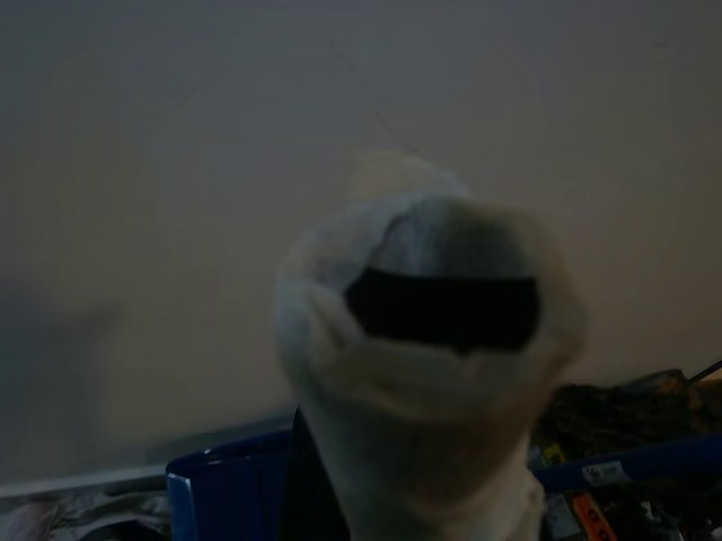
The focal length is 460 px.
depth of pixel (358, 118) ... 330 mm
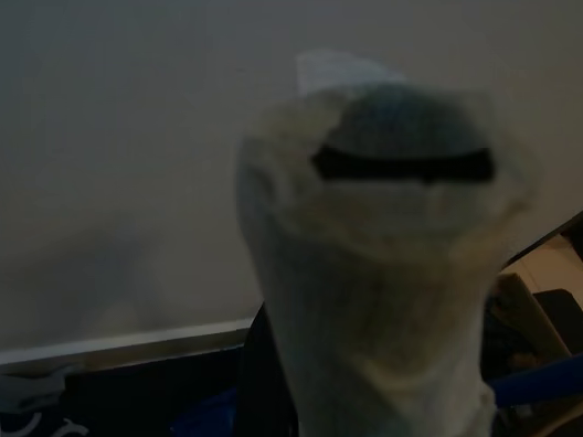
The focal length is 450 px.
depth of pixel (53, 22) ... 283 mm
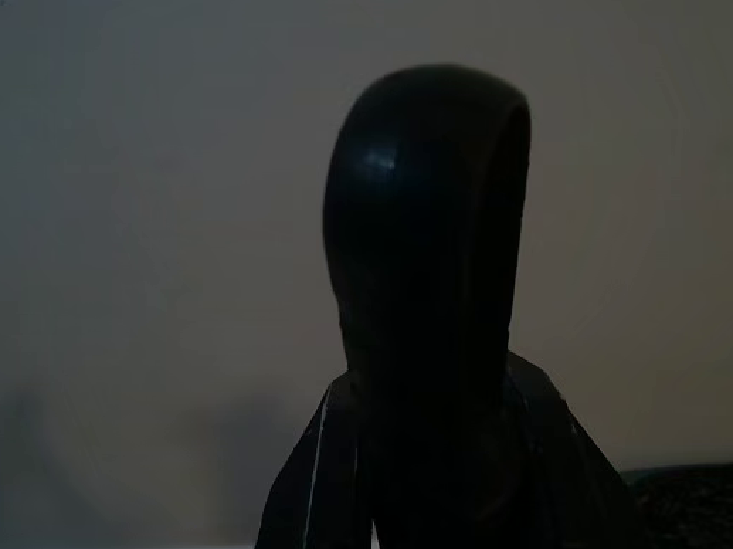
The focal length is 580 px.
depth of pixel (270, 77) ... 333 mm
